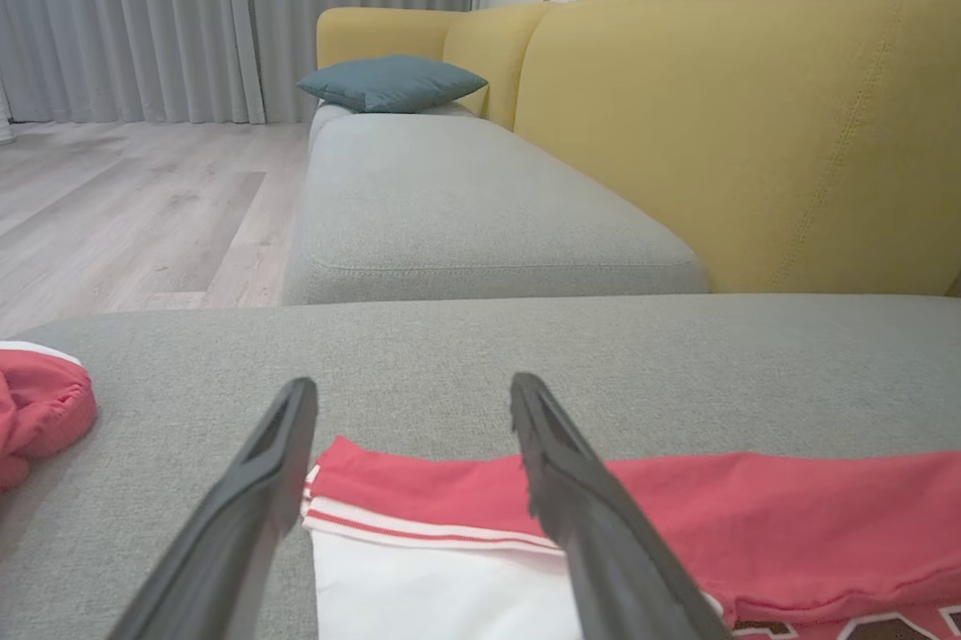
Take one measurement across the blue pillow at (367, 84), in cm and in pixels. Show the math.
Physical size ≈ 65.2 cm
Endpoints: (297, 84), (486, 84)
Size in the image = 486 - 297 = 189 px
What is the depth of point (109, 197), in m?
1.861
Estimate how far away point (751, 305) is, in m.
0.438
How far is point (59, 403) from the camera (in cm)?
26.0
